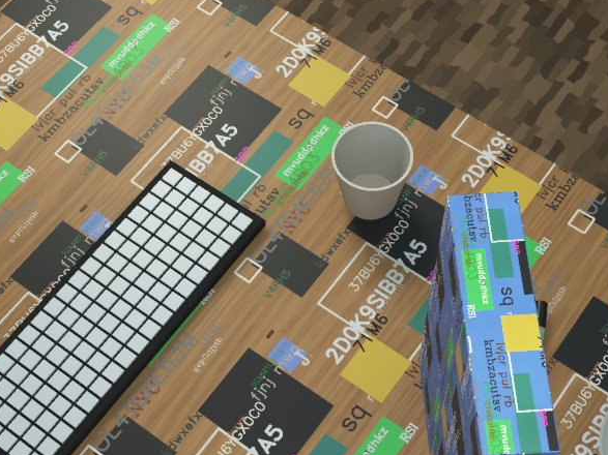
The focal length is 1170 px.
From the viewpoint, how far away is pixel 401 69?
2.20m

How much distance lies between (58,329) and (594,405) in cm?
53.7

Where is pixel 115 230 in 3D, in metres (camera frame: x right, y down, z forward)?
(-0.199, 0.003, 1.231)

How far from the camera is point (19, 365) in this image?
115.6 cm

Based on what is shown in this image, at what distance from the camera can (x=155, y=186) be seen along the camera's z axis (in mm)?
1252

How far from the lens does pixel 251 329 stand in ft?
3.90

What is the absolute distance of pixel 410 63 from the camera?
2203 mm

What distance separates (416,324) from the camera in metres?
1.19

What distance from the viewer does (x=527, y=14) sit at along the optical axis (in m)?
2.25

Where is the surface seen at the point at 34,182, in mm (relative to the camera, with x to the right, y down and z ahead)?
(-295, -49, 1278)

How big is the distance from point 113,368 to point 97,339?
36 millimetres

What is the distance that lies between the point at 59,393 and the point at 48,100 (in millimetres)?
363

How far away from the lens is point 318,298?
1.20 m

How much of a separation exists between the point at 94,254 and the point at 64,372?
0.13 meters

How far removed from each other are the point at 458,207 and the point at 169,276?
418mm

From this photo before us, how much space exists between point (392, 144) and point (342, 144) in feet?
0.18

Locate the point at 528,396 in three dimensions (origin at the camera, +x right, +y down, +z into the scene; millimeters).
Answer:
(155, 117, 802)

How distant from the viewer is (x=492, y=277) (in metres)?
0.85
